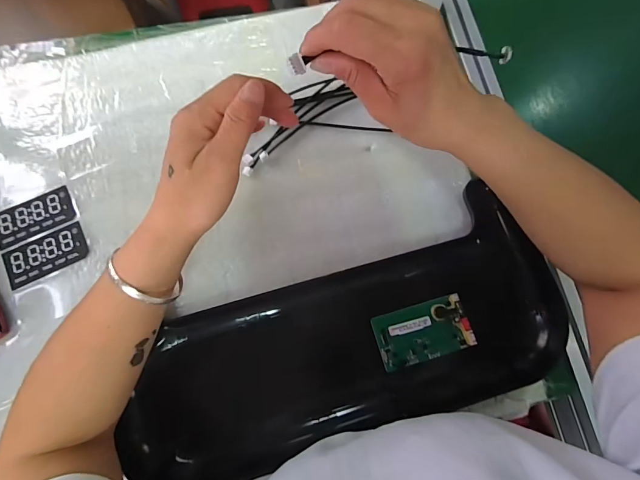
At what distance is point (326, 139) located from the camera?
0.466 metres

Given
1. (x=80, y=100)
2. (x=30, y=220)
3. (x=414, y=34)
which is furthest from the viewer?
(x=80, y=100)

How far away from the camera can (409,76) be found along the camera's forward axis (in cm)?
20.1

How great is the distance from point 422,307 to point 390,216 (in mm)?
118

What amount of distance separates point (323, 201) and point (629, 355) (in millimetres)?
319

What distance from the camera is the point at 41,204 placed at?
1.407 feet

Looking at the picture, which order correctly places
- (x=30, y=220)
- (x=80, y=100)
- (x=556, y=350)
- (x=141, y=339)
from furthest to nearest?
(x=80, y=100) → (x=30, y=220) → (x=556, y=350) → (x=141, y=339)

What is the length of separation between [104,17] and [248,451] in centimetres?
119.0

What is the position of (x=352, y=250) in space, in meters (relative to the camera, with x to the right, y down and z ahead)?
(0.040, 0.013, 0.429)

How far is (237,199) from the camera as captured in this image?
1.420ft

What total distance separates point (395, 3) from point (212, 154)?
13.9cm

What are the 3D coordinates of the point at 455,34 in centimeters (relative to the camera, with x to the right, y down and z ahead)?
(20.6, -31.4, 52.9)

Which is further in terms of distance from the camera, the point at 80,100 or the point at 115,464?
the point at 80,100

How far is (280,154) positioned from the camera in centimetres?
45.5

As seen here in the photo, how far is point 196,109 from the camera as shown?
22.3 centimetres

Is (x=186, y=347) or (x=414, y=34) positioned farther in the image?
(x=186, y=347)

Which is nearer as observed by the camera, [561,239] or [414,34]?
[414,34]

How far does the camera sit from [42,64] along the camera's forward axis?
0.489 m

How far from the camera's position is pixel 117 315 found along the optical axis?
0.244 m

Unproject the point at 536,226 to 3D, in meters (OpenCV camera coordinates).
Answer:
(0.174, -0.011, 0.280)

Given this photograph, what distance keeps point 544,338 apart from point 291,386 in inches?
11.99

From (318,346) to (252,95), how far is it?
1.149 ft

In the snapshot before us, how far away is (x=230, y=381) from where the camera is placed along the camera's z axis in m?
0.438
